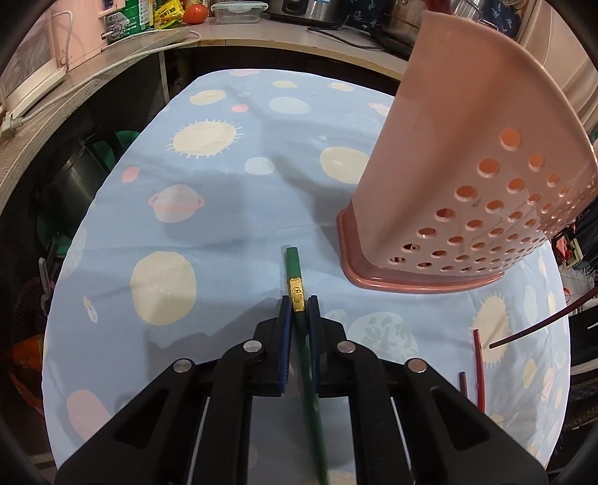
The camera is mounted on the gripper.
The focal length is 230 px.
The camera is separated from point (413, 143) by 0.075 m.
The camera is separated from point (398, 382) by 0.064 m.
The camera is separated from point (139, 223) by 0.135 m.
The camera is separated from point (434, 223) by 0.085 m.
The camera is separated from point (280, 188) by 0.169 m.
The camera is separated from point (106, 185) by 0.146 m.
